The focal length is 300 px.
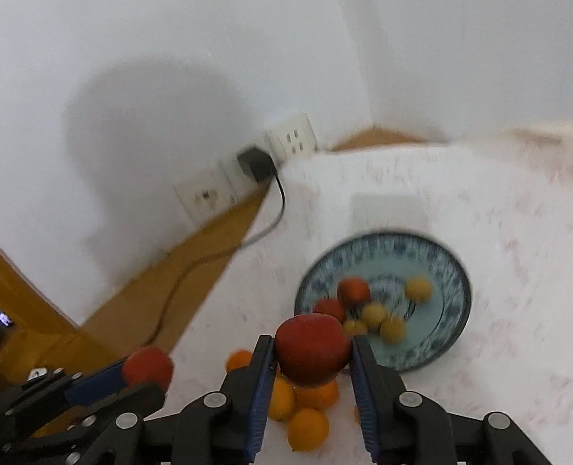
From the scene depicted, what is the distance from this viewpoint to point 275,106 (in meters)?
0.50

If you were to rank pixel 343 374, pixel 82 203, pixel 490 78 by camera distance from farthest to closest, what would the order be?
pixel 82 203, pixel 490 78, pixel 343 374

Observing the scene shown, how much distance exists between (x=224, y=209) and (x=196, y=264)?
0.12 meters

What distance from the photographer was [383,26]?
404 mm

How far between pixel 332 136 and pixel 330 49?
0.18 meters

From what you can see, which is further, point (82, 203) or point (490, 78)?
point (82, 203)

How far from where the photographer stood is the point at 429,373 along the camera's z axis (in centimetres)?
21.3

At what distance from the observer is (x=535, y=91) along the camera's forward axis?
0.25 metres

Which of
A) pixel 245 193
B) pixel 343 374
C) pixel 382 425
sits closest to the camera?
pixel 382 425

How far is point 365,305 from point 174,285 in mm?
307

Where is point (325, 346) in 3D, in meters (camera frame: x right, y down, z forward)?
(0.015, 0.043, 0.107)

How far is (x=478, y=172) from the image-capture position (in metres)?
0.37

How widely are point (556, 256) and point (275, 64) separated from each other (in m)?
0.51

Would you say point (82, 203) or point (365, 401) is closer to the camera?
point (365, 401)

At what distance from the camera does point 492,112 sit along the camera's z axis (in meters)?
0.33

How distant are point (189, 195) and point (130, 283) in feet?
0.65

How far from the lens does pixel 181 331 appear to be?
1.194ft

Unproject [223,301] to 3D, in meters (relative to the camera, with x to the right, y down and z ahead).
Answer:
(-0.082, 0.087, 0.374)

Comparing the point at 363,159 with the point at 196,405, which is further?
the point at 363,159

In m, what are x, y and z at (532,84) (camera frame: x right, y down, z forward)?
(0.298, -0.202, 0.244)

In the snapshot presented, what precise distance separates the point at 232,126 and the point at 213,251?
21.3 cm

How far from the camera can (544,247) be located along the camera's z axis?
247 mm

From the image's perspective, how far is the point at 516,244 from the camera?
0.876 ft
